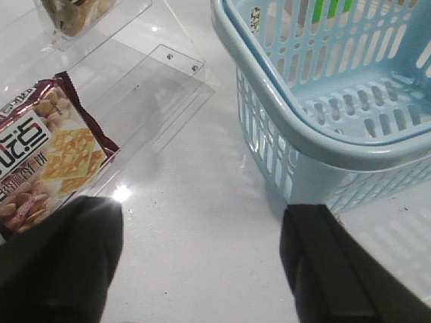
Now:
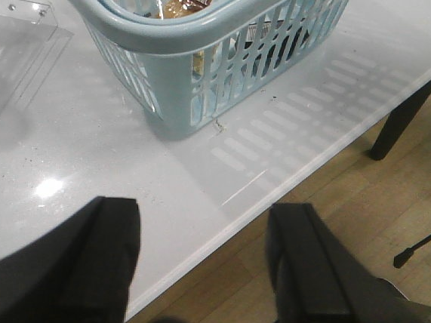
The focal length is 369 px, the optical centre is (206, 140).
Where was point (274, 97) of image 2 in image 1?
[405, 209]
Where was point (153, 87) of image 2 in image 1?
[295, 177]
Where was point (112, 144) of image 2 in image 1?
[230, 209]
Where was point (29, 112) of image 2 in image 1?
[163, 156]
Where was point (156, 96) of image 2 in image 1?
[294, 183]
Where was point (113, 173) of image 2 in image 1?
[225, 239]
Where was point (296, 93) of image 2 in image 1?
[429, 211]
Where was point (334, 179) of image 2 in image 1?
hidden
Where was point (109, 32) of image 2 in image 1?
[289, 133]
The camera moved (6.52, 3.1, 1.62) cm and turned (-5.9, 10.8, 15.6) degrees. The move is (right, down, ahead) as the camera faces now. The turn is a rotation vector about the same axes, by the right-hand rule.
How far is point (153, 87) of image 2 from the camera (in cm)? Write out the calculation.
Same point in image 1: (295, 177)
Lens distortion: small
Corrected for the turn = (295, 177) rotated by (5.9, -10.8, -15.6) degrees = (226, 123)
Parallax in x = 226 - 153 = 73 px
Pixels from centre = 226 - 206 = 20 px
Depth = (focal length · move right - pixels from centre · move ahead) / parallax = (369 · 6.52 - 20 · 1.62) / 73 = (2405.88 - 32.4) / 73 = 2373.48 / 73 = 32.5 cm
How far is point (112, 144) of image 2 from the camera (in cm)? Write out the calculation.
Same point in image 1: (230, 209)
Lens distortion: small
Corrected for the turn = (230, 209) rotated by (5.9, -10.8, -15.6) degrees = (174, 171)
Parallax in x = 174 - 112 = 62 px
Pixels from centre = 174 - 206 = -32 px
Depth = (focal length · move right - pixels from centre · move ahead) / parallax = (369 · 6.52 - (-32) · 1.62) / 62 = (2405.88 - (-51.84)) / 62 = 2457.72 / 62 = 39.6 cm
